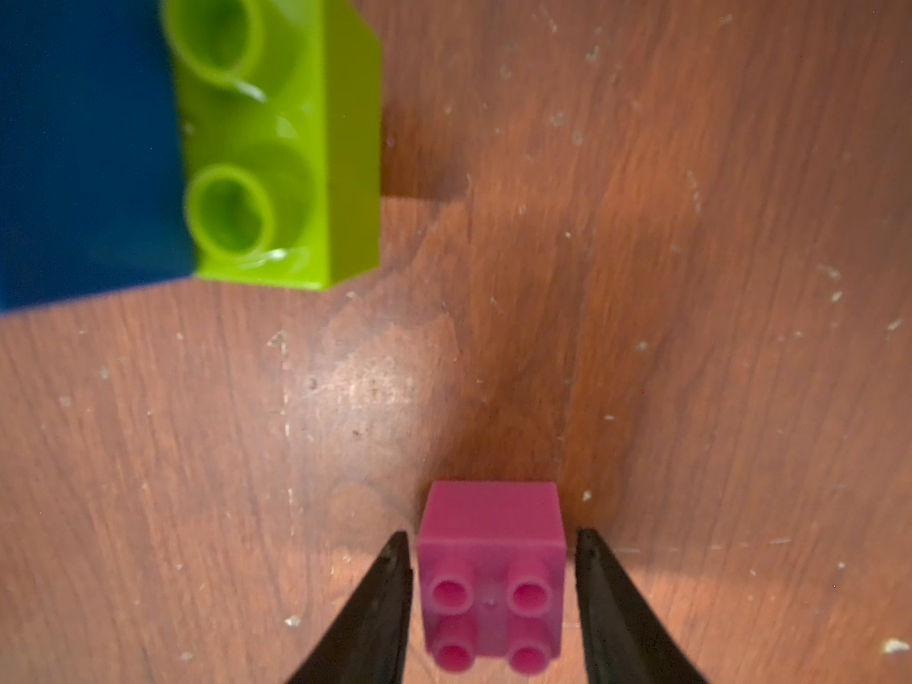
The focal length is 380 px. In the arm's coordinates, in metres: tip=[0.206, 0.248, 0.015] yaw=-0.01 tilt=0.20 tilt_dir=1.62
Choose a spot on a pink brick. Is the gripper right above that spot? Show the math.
Pink brick: at (489, 584)
Going straight down, the gripper lands at: (500, 554)
Error right in the image ≈ -0.002 m
Error up in the image ≈ 0.003 m
Image right, in the arm's axes = (cos(yaw), sin(yaw)) = (cos(-0.01), sin(-0.01)) = (1.000, -0.010)
Image up, in the arm's axes = (-sin(yaw), cos(yaw)) = (0.010, 1.000)
Move = error right × image right + error up × image up = -0.002 × (1.000, -0.010) + 0.003 × (0.010, 1.000) = (-0.002, 0.003) m
New position = tip + move = (0.206, 0.248) + (-0.002, 0.003) = (0.204, 0.251) m
Length of the move = √((-0.002)² + 0.003²) = 0.004 m
Lined up (within 0.02 m)? 0.004 < 0.02, so yes
